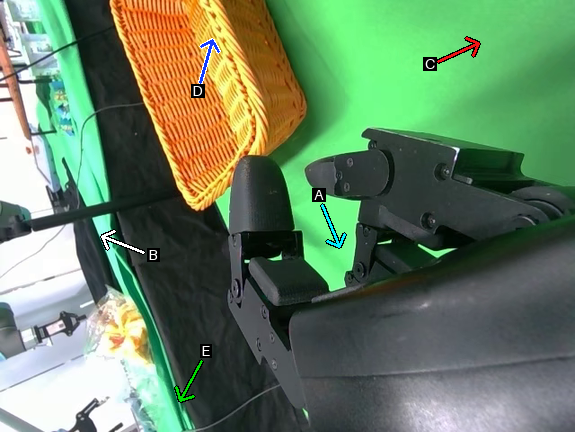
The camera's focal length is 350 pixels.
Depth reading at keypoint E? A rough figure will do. around 693 mm
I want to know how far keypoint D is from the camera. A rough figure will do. around 401 mm
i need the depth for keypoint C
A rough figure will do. around 207 mm
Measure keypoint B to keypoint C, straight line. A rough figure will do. around 852 mm
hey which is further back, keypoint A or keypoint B keypoint B
